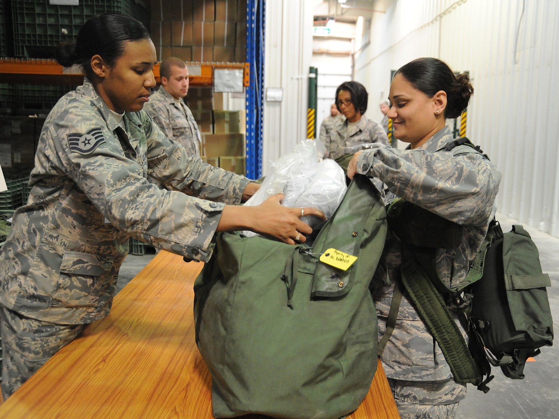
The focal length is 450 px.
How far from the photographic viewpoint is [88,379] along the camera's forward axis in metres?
1.20

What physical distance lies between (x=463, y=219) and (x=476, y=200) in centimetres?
5

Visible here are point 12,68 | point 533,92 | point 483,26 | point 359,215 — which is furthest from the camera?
point 483,26

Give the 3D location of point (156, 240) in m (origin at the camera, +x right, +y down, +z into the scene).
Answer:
(-0.31, 0.08, 1.13)

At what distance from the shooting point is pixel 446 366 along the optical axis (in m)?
1.27

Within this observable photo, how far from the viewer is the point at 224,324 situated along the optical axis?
1.01m

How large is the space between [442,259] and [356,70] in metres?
16.6

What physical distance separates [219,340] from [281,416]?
0.68ft

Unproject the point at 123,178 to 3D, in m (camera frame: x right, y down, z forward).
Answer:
(-0.39, -0.08, 1.13)

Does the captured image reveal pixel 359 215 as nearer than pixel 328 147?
Yes

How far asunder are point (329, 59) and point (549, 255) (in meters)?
14.5

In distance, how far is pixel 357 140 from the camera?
200 inches

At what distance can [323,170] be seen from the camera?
136 centimetres

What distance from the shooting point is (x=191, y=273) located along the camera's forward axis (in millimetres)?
2137

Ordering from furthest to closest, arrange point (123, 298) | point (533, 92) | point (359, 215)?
point (533, 92) → point (123, 298) → point (359, 215)

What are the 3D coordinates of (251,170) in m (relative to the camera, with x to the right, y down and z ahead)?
(-0.32, -0.44, 5.01)

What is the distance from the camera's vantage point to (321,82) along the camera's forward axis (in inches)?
694

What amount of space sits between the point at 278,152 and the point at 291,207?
20.6ft

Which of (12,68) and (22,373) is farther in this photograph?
(12,68)

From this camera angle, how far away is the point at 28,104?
16.3ft

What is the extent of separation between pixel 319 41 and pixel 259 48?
43.4 feet

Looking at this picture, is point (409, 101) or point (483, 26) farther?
point (483, 26)

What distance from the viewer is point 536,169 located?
548 cm
